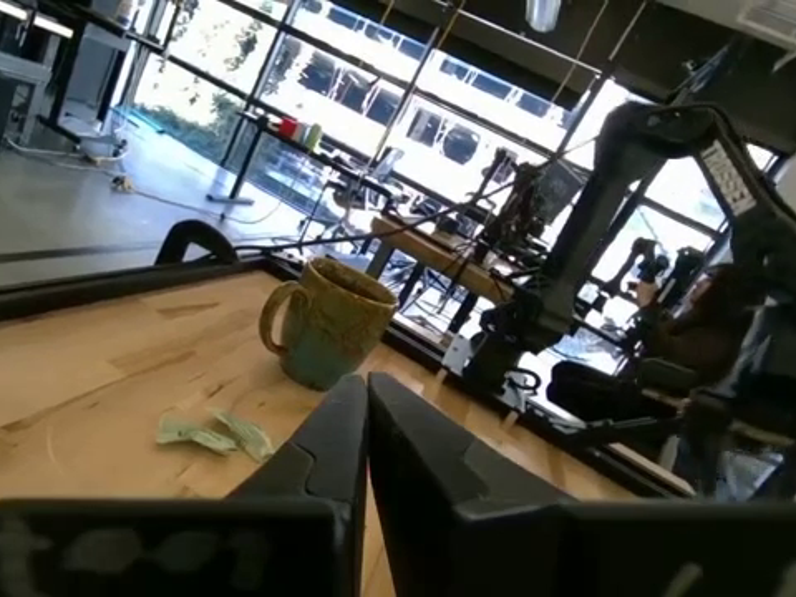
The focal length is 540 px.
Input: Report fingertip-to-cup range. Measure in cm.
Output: around 39 centimeters
